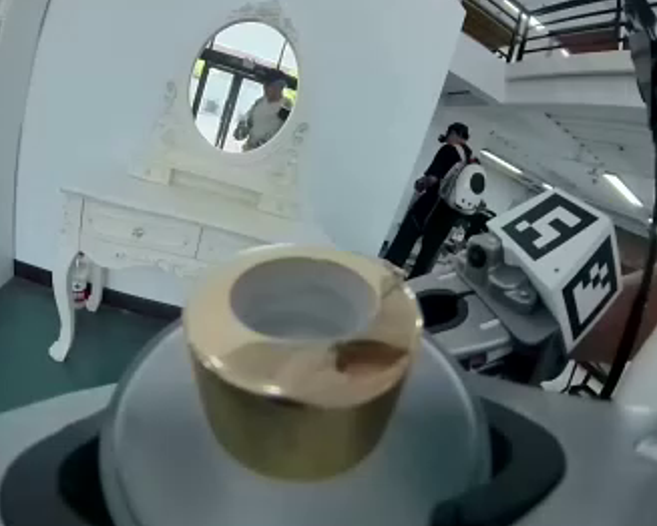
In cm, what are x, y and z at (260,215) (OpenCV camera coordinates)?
(-28.7, -20.0, 124.6)

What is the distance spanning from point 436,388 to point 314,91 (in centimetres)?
149.1

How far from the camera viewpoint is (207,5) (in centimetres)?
97.0

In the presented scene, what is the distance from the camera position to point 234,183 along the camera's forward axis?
4.127 ft

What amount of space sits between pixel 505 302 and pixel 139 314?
1.684m

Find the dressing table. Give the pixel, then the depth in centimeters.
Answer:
[159,233], 88.6 centimeters

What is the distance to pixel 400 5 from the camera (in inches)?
48.85

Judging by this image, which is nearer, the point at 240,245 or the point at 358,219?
the point at 240,245

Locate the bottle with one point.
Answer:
[296, 382]

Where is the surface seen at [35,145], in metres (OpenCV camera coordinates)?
(-1.364, -0.539, 0.955)

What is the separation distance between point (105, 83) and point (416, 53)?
5.104ft

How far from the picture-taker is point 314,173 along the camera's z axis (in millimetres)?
1492

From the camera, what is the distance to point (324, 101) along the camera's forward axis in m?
1.342

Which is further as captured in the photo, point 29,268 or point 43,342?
point 29,268

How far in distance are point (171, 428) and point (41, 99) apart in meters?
1.690

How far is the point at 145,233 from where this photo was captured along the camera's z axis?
87.3cm

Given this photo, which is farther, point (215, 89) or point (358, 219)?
point (358, 219)

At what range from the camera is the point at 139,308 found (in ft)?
4.658

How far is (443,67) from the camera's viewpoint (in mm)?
1473
